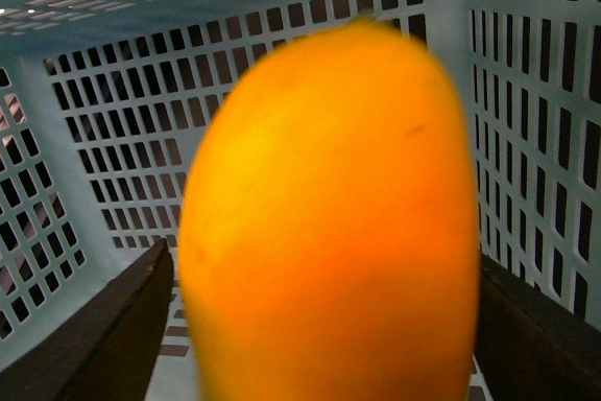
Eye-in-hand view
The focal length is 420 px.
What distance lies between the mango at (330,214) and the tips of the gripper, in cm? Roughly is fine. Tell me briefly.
Right now, the mango at (330,214) is 3cm from the gripper tips.
